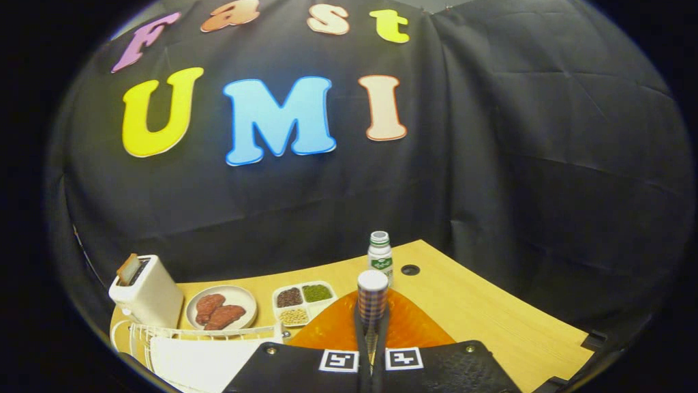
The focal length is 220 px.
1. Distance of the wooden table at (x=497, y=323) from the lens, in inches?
The camera sees the wooden table at (x=497, y=323) at a depth of 12 in.
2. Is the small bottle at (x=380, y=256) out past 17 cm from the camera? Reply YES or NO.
YES.
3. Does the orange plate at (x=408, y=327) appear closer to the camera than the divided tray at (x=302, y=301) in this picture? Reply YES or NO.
YES.
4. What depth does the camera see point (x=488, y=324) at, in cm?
The estimated depth of point (x=488, y=324) from the camera is 32 cm.
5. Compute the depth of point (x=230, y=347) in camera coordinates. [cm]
Point (x=230, y=347) sits 29 cm from the camera.
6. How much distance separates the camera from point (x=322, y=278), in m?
Along the camera's viewing axis, point (x=322, y=278) is 0.56 m out.
